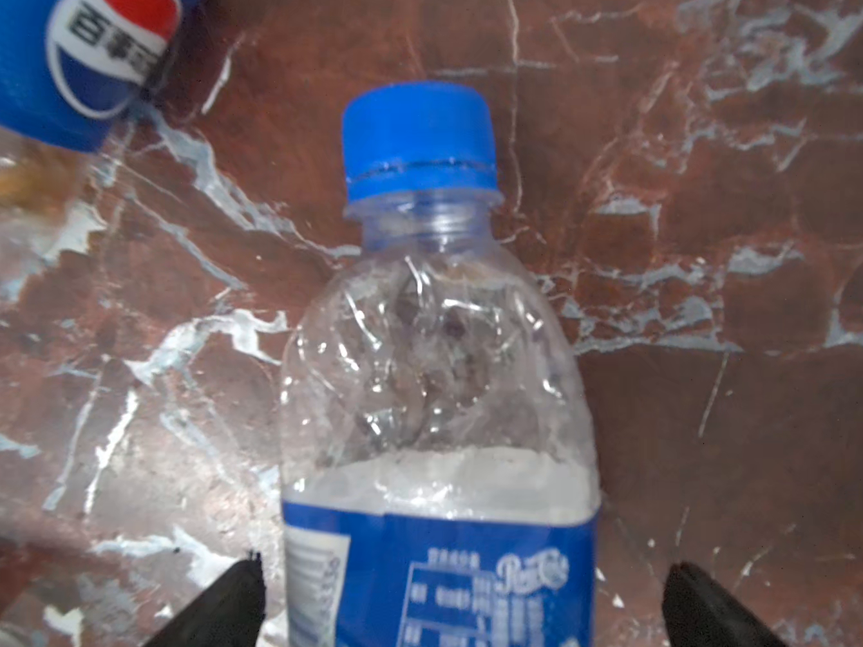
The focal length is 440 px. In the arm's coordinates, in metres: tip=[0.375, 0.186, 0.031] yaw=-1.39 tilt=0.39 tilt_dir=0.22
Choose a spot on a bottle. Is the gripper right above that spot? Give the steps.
Bottle: at (463, 605)
Going straight down, the gripper lands at: (452, 582)
Gap right in the picture ≈ 0.002 m
Gap up in the picture ≈ 0.010 m (measured parallel to the ground, though from here the point appears below the landing spot)
Picture right, in the arm's axes = (cos(yaw), sin(yaw)) = (cos(-1.39), sin(-1.39)) = (0.180, -0.984)
Picture up, in the arm's axes = (-sin(yaw), cos(yaw)) = (0.984, 0.180)
Move = gap right × picture right + gap up × picture up = 0.002 × (0.180, -0.984) + 0.010 × (0.984, 0.180) = (0.010, 0.000) m
Target = tip + move = (0.375, 0.186) + (0.010, 0.000) = (0.385, 0.186) m
Distance to move = √(0.010² + 0.000²) = 0.010 m
Lined up (within 0.02 m)? 0.010 < 0.02, so yes
